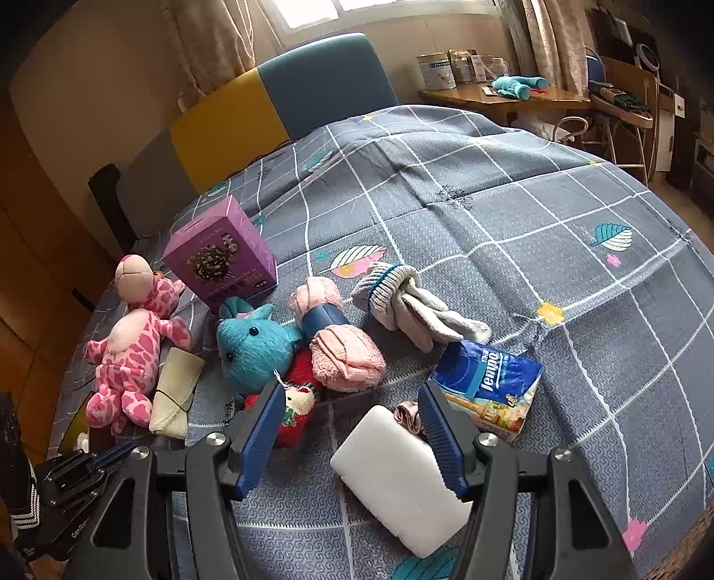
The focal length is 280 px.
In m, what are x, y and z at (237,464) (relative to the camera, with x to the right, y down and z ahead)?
(-0.034, 0.045, 0.067)

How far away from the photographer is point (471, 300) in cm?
23.1

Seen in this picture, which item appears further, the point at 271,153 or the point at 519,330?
the point at 271,153

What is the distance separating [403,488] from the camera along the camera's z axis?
13.6cm

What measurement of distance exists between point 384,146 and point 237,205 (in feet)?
0.913

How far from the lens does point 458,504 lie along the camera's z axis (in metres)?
0.115

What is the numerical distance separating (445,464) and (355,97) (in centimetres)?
92.5

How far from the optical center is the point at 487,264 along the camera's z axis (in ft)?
0.801

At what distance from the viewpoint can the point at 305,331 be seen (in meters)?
0.236

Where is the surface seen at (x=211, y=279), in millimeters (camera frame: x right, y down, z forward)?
(-169, -40, 303)

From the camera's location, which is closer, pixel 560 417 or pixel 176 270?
pixel 560 417

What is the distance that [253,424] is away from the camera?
8.4 centimetres

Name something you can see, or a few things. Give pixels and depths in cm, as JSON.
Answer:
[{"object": "bed", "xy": [490, 215], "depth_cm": 28.3}, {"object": "blue plush", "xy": [255, 347], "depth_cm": 21.4}, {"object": "white sponge", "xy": [396, 478], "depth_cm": 14.1}]

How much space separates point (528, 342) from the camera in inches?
7.18

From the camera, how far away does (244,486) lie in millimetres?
62

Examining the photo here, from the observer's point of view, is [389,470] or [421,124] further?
[421,124]

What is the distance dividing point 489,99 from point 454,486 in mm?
899

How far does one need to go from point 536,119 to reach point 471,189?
685 mm
